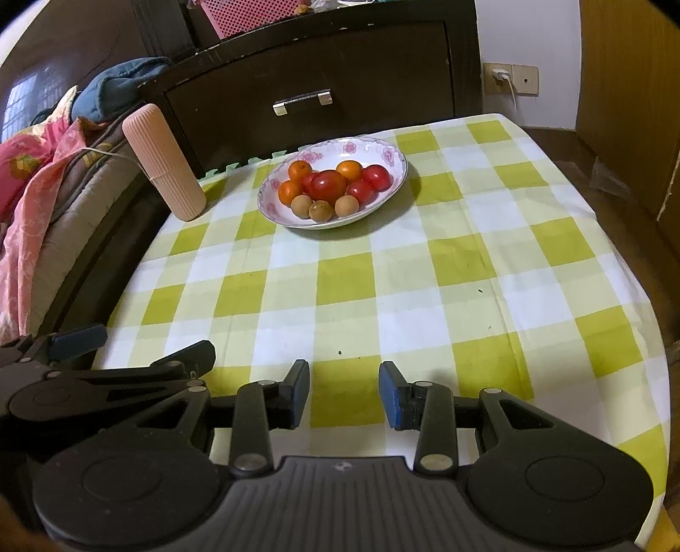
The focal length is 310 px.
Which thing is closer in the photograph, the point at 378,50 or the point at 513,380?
the point at 513,380

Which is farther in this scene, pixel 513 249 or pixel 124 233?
pixel 124 233

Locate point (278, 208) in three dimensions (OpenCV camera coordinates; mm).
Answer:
(-75, -103, 363)

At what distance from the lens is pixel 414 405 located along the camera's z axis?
97 millimetres

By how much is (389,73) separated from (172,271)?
40.5 cm

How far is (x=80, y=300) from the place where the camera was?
1.009 ft

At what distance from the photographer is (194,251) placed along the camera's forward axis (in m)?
0.381

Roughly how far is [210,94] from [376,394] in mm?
489

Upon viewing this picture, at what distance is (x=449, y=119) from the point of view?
1.366 feet

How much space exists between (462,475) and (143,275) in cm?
44.7

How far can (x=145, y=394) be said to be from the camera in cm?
10.1

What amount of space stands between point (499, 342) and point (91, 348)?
1.004 feet

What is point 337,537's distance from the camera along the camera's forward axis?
0.038 metres

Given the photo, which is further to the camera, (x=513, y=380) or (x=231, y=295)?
(x=231, y=295)

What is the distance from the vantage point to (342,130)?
1.481 feet

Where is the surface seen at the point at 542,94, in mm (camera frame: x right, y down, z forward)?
(571, -574, 629)

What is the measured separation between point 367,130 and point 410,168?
0.129 metres

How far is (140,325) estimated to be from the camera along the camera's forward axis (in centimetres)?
32.1

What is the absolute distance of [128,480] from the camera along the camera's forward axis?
0.140 feet

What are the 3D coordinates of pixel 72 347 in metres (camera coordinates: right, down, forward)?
(-0.184, 0.035, 0.156)

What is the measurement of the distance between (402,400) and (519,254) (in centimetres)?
23.0

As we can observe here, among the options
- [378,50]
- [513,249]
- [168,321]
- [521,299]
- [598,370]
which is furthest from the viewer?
[378,50]

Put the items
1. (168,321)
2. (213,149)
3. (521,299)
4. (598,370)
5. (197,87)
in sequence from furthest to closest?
1. (213,149)
2. (197,87)
3. (168,321)
4. (521,299)
5. (598,370)
